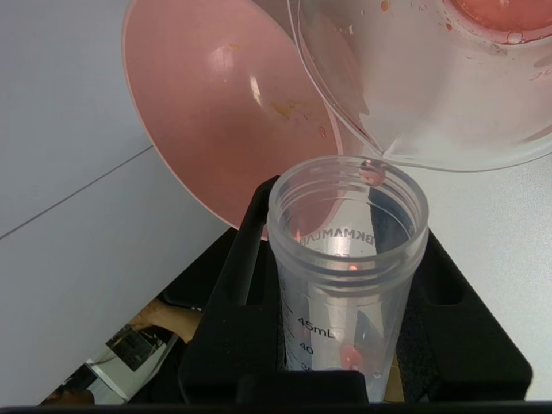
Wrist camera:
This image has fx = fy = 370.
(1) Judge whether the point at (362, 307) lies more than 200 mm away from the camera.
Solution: no
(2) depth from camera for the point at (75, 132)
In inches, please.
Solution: 12.3 in, roughly.
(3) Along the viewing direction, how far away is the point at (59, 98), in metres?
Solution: Estimated at 0.278 m.
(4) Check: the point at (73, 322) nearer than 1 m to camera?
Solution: yes
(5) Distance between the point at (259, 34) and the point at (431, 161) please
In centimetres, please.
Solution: My estimate is 16.4 cm.
